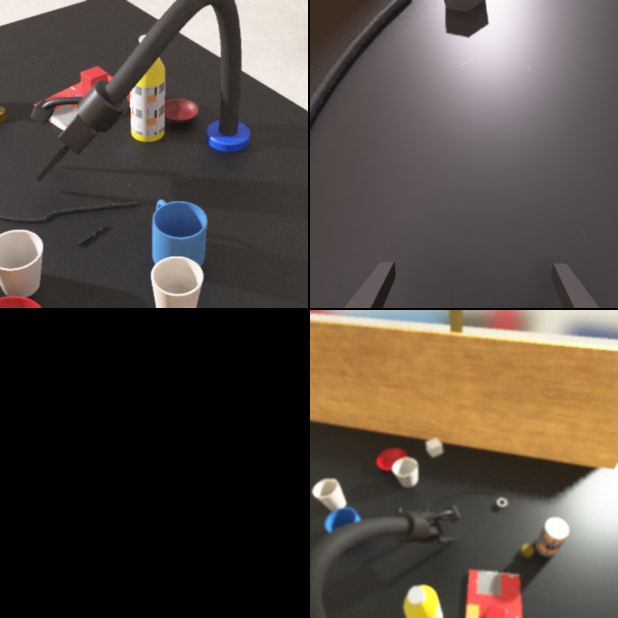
Query: Distance of the spot at pixel (351, 74) from the lens? Use a full sentence.
Result: Along the camera's viewing axis, the spot at pixel (351, 74) is 18.7 cm out.
Query: Between the spot at pixel (584, 224) and the spot at pixel (441, 151), which is further from where the shot was taken? Use a full sentence.
Result: Between the spot at pixel (441, 151) and the spot at pixel (584, 224), the object deeper in the scene is the spot at pixel (441, 151).
Query: Let me know whether the spot at pixel (385, 164) is farther from the camera than 30 cm.
Result: No.
Query: Please tell me the depth of the spot at pixel (467, 94) as seen from the camera. Use a full sentence.
Result: The z-distance from the camera to the spot at pixel (467, 94) is 15.8 cm.
Query: What's the depth of the spot at pixel (563, 207) in this frame? Use a full sentence.
Result: From where the picture was taken, the spot at pixel (563, 207) is about 11.9 cm away.
Query: Give the depth of the spot at pixel (586, 54) relative to the camera. Use a full sentence.
Result: From the lens, the spot at pixel (586, 54) is about 15.2 cm away.
